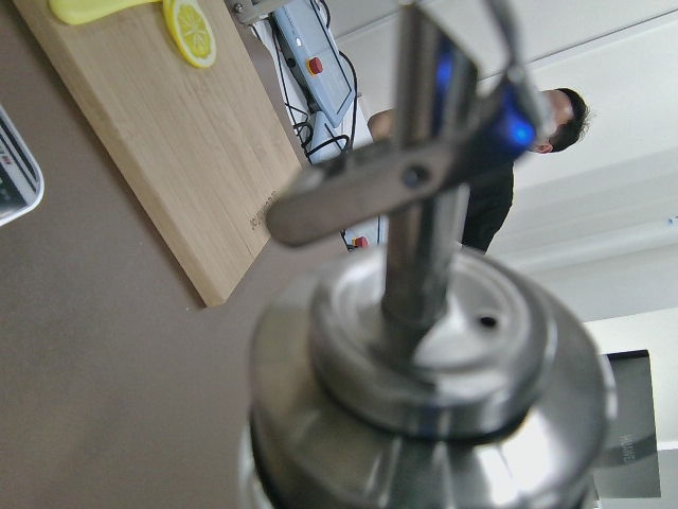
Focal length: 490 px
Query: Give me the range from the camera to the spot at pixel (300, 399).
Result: 127mm
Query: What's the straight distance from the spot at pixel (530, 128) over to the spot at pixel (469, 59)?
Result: 19mm
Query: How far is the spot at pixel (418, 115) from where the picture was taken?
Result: 105mm
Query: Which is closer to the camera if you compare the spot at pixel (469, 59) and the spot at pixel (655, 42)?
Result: the spot at pixel (469, 59)
